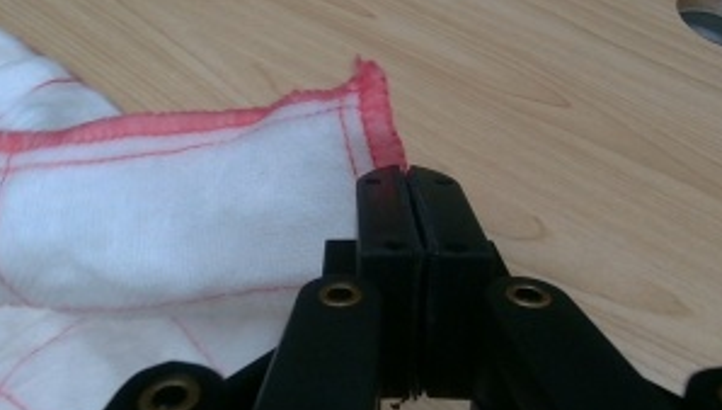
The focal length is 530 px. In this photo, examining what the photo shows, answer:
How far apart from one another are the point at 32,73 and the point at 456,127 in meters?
0.18

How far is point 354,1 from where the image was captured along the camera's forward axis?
257mm

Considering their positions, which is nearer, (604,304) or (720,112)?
(604,304)

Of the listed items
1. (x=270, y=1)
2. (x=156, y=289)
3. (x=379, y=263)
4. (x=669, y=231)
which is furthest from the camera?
(x=270, y=1)

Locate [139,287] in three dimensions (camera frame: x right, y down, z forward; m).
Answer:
(-0.070, 0.026, 0.166)

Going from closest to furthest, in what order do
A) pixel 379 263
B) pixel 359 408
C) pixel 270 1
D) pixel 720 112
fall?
pixel 359 408
pixel 379 263
pixel 720 112
pixel 270 1

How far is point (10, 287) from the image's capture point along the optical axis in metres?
0.17

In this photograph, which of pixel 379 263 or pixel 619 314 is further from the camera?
pixel 619 314

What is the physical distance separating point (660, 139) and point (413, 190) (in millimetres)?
156

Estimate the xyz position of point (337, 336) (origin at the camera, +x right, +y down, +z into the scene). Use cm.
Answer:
(-0.3, 1.6, 6.6)

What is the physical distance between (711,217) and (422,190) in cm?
15.0

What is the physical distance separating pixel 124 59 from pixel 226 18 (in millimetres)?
51

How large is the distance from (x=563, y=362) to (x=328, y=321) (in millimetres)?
29

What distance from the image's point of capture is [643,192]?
0.20 meters

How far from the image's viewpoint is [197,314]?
168mm

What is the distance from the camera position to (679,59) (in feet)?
0.79

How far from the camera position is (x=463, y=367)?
0.08 meters

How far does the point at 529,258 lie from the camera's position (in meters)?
0.19

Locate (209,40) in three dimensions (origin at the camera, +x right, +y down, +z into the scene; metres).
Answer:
(-0.070, -0.076, 0.240)

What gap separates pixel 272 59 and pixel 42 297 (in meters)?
0.13

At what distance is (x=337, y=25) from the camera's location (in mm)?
247

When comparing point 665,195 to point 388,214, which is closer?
point 388,214

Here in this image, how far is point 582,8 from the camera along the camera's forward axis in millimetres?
258
